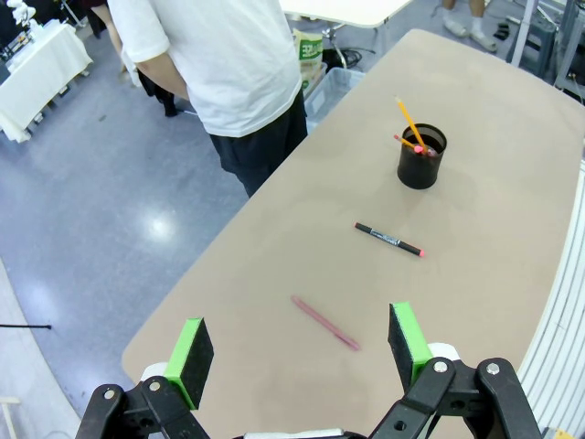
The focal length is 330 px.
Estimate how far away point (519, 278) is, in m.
0.495
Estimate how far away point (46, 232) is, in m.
2.023
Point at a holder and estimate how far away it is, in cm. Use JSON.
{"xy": [420, 165], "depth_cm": 55.4}
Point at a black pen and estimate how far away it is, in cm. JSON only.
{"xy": [389, 239], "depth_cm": 57.1}
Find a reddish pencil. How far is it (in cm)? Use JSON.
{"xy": [324, 321], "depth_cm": 52.9}
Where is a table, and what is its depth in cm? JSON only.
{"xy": [494, 273], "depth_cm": 51.0}
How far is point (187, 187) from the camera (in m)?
1.934
